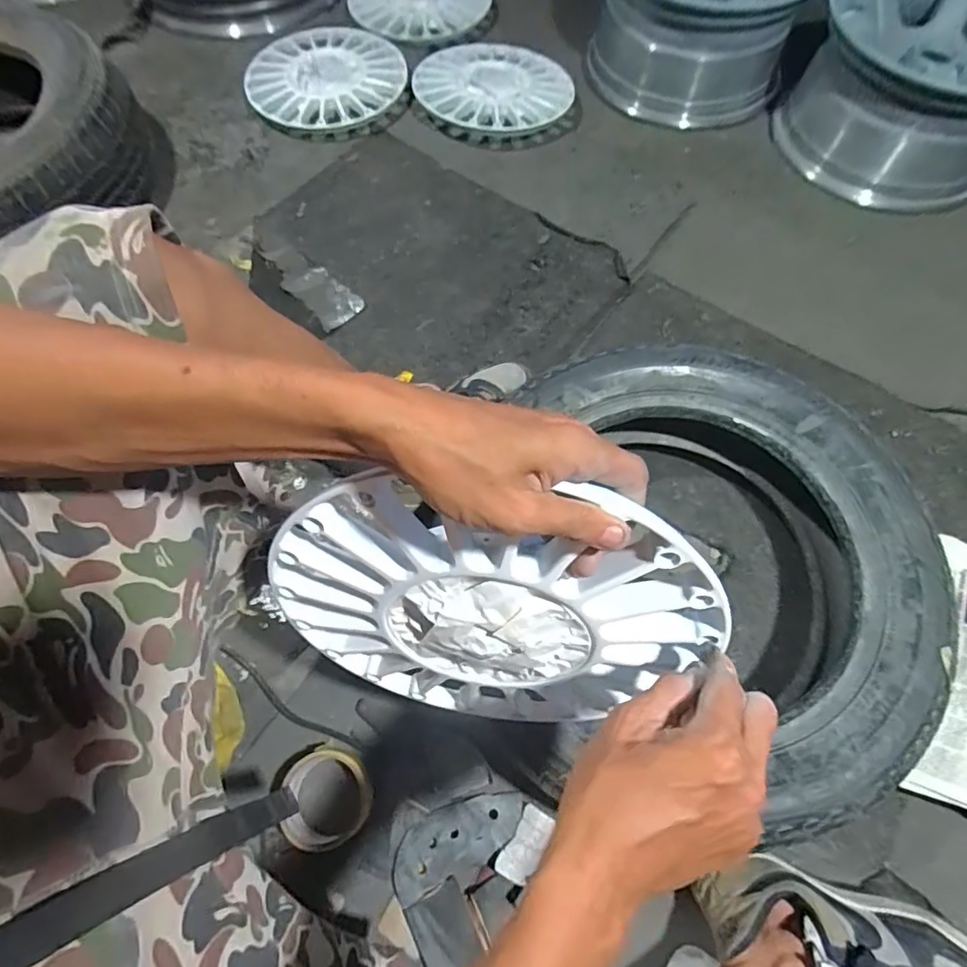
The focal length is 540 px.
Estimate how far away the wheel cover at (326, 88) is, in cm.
107.9
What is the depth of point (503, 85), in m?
1.05
